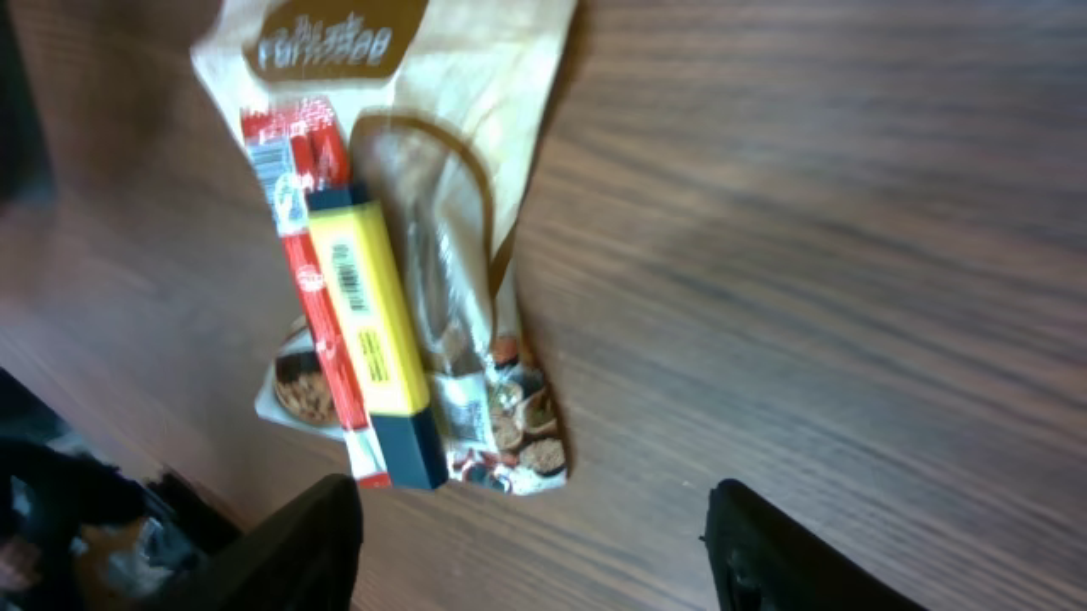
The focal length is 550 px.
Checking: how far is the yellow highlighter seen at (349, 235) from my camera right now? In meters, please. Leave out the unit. 0.178
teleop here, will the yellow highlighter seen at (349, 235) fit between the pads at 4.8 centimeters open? yes
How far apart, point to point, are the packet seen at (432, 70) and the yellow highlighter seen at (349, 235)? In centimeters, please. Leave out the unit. 5.8
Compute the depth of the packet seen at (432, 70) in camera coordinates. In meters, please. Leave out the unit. 0.159
